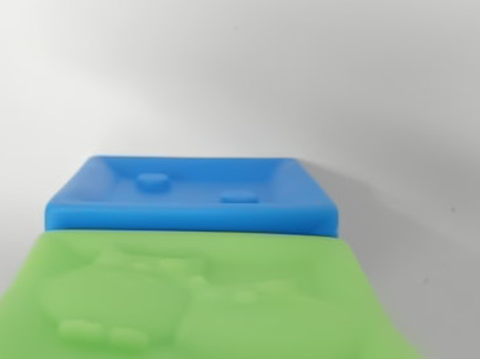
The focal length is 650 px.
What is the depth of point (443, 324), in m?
0.181
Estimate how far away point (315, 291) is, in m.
0.092
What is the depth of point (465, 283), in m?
0.177
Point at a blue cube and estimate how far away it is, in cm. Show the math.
Pixel: (224, 194)
Edge pixels: (58, 191), (329, 197)
Span in the image = √((329 - 58)² + (197 - 191)²) = 271 px
Actual span ≈ 5.2 cm
Distance from the camera = focal length × actual span / span in the image = 650 × 5.2 / 271 = 12.5 cm
